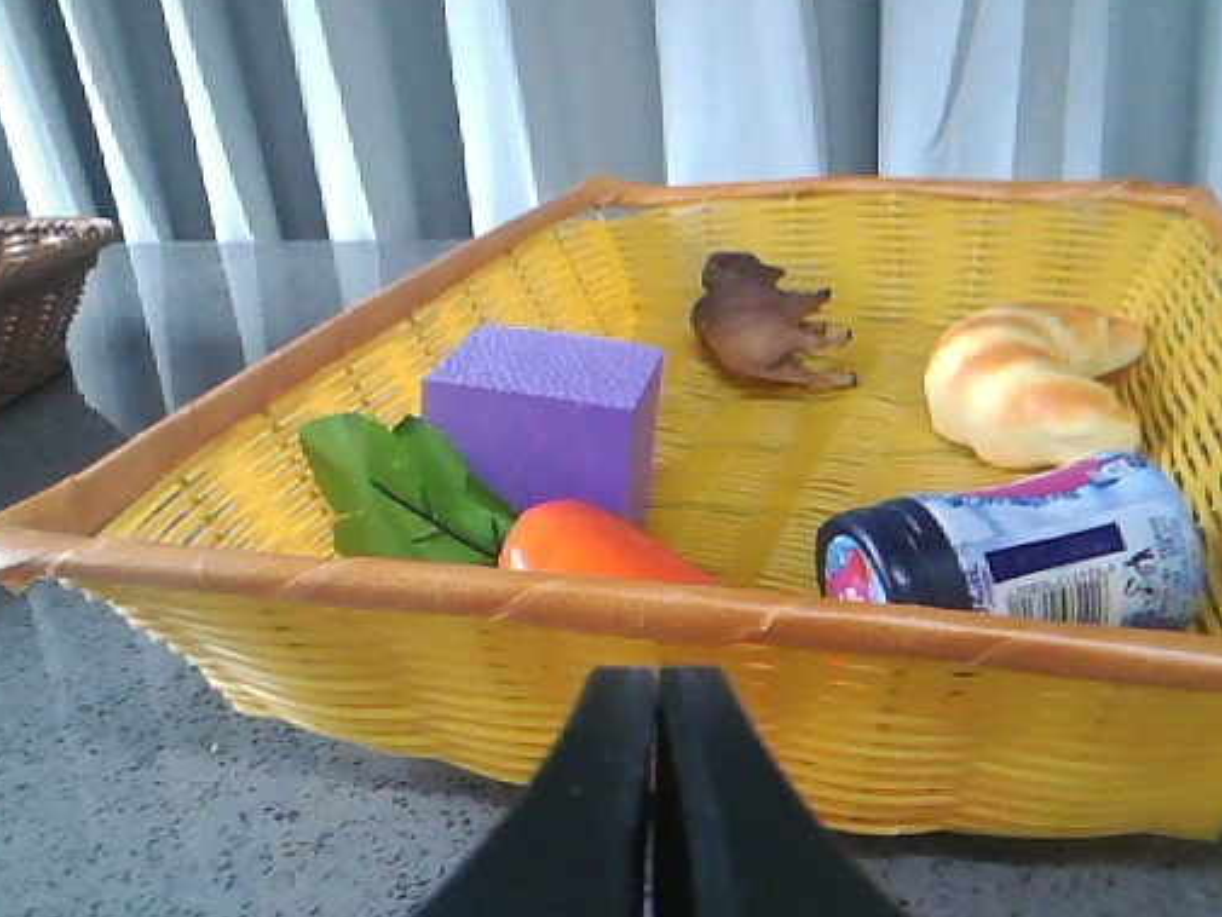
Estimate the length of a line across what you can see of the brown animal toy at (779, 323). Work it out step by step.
Physical size ≈ 6.9 cm
Opposite edges: (699, 303), (848, 342)
Apparent size = √((848 - 699)² + (342 - 303)²) = 154 px
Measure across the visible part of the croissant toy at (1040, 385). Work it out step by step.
Physical size ≈ 6.3 cm
Opposite edges: (925, 385), (1107, 385)
Apparent size = 1107 - 925 = 182 px
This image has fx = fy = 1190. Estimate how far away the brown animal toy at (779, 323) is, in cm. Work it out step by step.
Distance = focal length · physical size / apparent size = 1190 · 6.9 / 154 = 53.3 cm
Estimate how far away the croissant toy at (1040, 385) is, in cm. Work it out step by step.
Distance = focal length · physical size / apparent size = 1190 · 6.3 / 182 = 41.2 cm
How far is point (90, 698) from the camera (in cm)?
34.3
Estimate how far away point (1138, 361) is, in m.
0.462
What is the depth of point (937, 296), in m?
0.545
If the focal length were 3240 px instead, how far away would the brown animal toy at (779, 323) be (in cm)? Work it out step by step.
Distance = focal length · physical size / apparent size = 3240 · 6.9 / 154 = 145.2 cm
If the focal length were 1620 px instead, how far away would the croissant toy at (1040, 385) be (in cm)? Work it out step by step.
Distance = focal length · physical size / apparent size = 1620 · 6.3 / 182 = 56.1 cm
